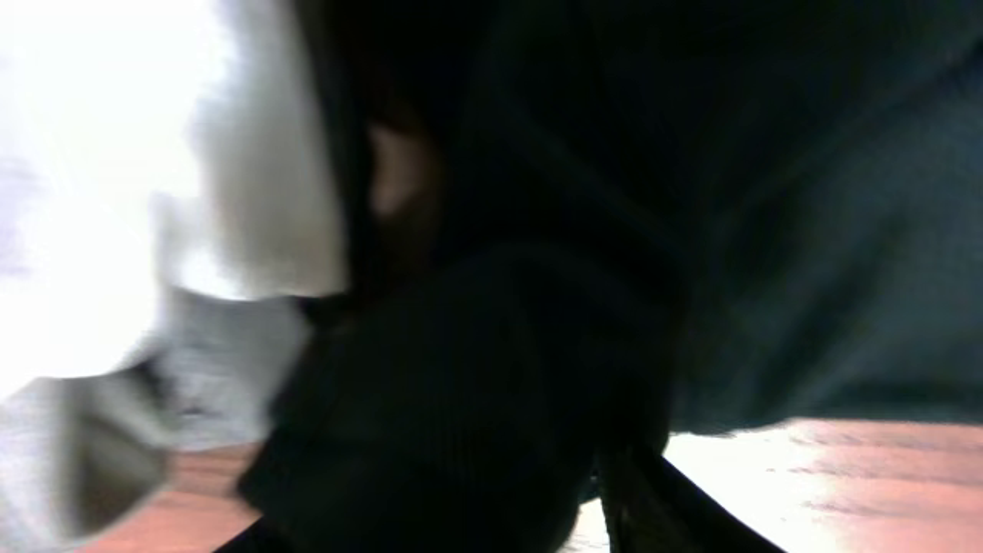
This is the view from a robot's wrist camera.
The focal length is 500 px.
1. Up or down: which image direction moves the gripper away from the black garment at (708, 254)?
down
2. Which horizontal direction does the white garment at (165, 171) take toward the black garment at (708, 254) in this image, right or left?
right
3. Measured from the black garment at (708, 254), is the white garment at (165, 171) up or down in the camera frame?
up
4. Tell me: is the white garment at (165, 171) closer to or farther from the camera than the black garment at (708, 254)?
closer
